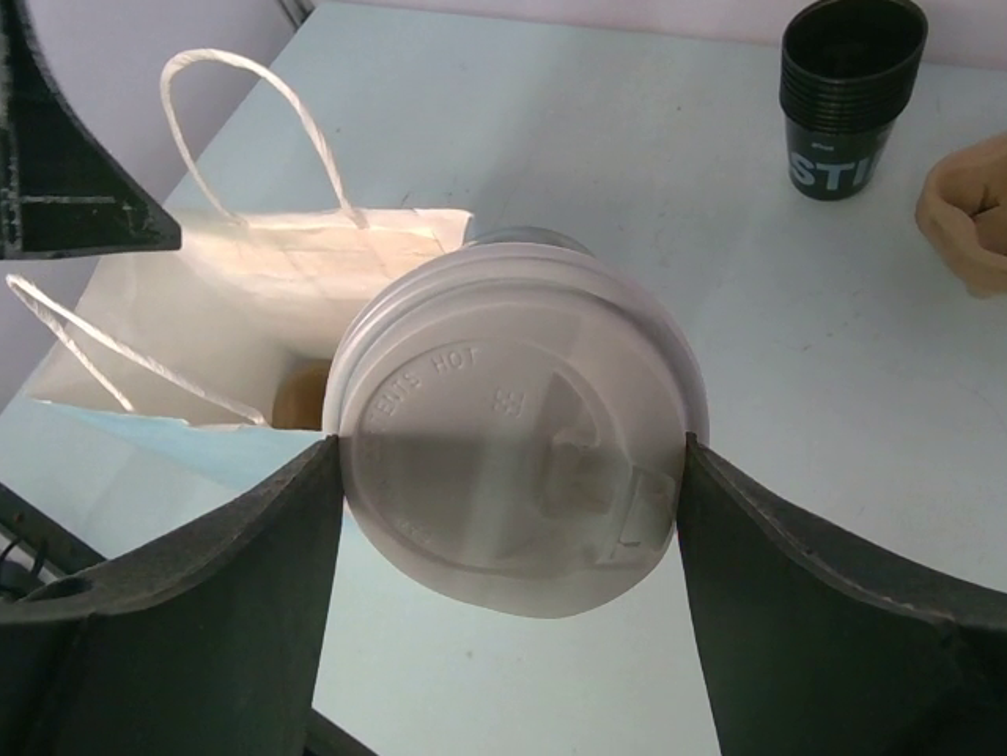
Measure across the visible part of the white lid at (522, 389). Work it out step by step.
Actual size ≈ 8.1 cm
Edge pixels: (450, 596), (571, 252)
Size in pixels = sqrt((571 - 450)^2 + (596 - 252)^2) = 365 px
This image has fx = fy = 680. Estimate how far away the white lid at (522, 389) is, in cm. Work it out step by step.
Distance from the camera = focal length * actual size / size in pixels = 680 * 8.1 / 365 = 15.1 cm
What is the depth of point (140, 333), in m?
0.384
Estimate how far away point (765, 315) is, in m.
0.532
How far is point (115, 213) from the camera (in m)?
0.300
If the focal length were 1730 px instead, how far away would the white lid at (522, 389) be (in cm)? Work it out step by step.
Distance from the camera = focal length * actual size / size in pixels = 1730 * 8.1 / 365 = 38.4 cm
